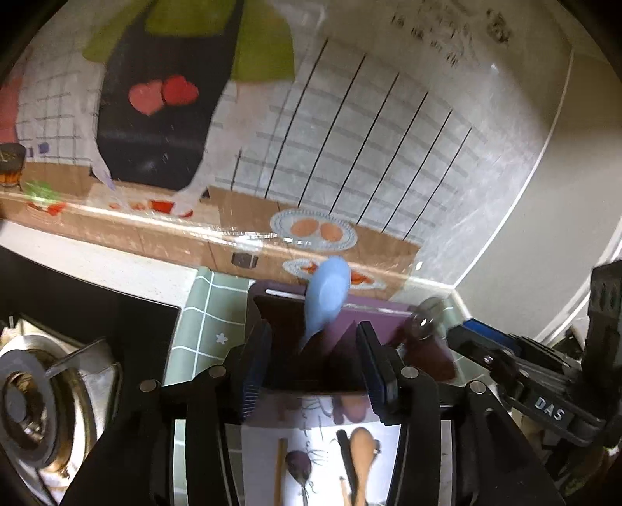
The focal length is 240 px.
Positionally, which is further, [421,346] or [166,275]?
[166,275]

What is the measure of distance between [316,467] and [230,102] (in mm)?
367

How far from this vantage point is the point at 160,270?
0.271 metres

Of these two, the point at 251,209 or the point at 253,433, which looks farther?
the point at 251,209

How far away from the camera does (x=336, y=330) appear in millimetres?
211

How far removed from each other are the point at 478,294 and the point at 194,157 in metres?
0.491

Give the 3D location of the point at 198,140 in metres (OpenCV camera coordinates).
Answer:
(-0.121, -0.130, 0.208)

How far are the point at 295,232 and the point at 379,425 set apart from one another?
25.9 cm

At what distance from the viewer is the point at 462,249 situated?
0.361m

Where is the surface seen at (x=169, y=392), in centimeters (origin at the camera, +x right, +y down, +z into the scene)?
(-5.2, 4.7, 6.6)

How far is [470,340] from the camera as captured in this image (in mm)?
132

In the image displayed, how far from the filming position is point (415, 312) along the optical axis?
0.220 metres

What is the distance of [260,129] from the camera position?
0.213m

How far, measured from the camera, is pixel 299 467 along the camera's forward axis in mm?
164

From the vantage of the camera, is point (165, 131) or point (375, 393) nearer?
point (375, 393)

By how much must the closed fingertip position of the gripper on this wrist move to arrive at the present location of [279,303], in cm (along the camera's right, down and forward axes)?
(-2.5, -0.3, 5.4)

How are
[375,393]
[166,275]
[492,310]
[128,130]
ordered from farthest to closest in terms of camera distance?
[492,310] → [166,275] → [128,130] → [375,393]

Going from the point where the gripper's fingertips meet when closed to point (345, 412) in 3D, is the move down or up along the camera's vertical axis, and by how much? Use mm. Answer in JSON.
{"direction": "down", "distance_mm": 89}

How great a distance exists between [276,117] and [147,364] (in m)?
0.278

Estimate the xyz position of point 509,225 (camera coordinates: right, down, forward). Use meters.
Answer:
(0.352, -0.066, 0.314)

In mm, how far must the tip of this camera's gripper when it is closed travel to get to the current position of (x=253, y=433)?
143

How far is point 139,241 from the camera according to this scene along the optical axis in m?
0.261

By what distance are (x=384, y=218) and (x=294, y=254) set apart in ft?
0.424

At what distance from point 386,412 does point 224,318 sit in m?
0.232

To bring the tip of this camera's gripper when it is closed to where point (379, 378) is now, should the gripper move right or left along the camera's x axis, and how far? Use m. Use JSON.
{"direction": "right", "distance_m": 0.024}

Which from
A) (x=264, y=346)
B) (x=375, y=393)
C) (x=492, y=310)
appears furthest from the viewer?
(x=492, y=310)

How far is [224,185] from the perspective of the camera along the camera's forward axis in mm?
248
